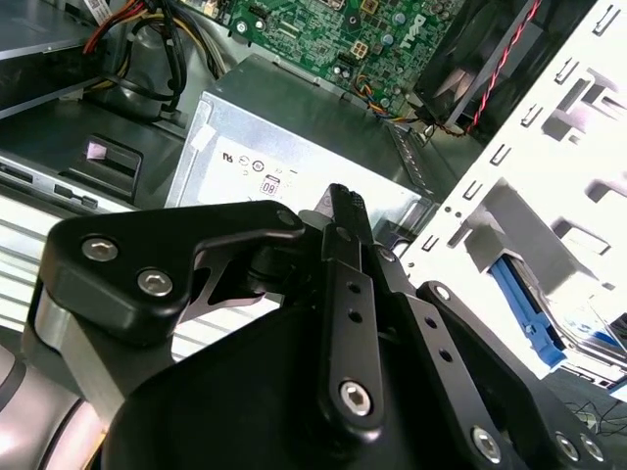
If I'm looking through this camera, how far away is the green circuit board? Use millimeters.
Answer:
From the viewpoint of this photo, the green circuit board is 298 millimeters away.
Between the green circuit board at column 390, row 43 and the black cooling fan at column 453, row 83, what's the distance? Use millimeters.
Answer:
The 3D distance between the green circuit board at column 390, row 43 and the black cooling fan at column 453, row 83 comes to 105 millimeters.
